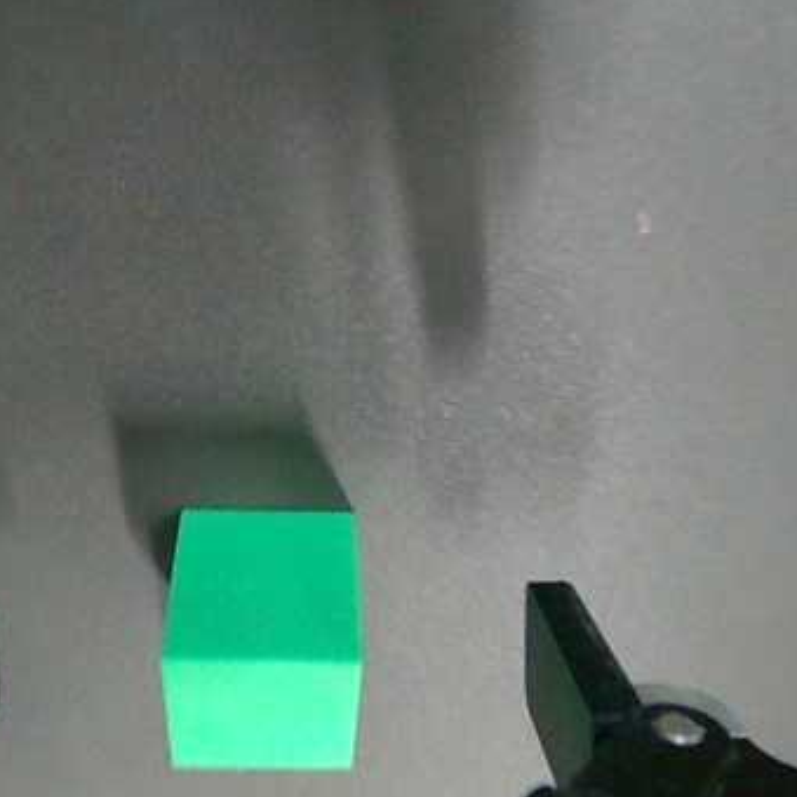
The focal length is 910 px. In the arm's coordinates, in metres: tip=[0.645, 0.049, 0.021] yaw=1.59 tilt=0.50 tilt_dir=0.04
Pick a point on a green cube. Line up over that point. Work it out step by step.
Green cube: at (262, 652)
Where the gripper would land: (262, 643)
Gap right in the picture ~ 0.001 m
Gap up in the picture ~ 0.005 m
Picture right, in the arm's axes = (cos(yaw), sin(yaw)) = (cos(1.59), sin(1.59)) = (-0.019, 1.000)
Picture up, in the arm's axes = (-sin(yaw), cos(yaw)) = (-1.000, -0.019)
Move = gap right * picture right + gap up * picture up = 0.001 * (-0.019, 1.000) + 0.005 * (-1.000, -0.019) = (-0.005, 0.001) m
New position = tip + move = (0.645, 0.049) + (-0.005, 0.001) = (0.640, 0.050) m
Length of the move = sqrt((-0.005)**2 + 0.001**2) = 0.005 m
Lined up to begin with (within 0.02 m)? 0.005 < 0.02, so yes
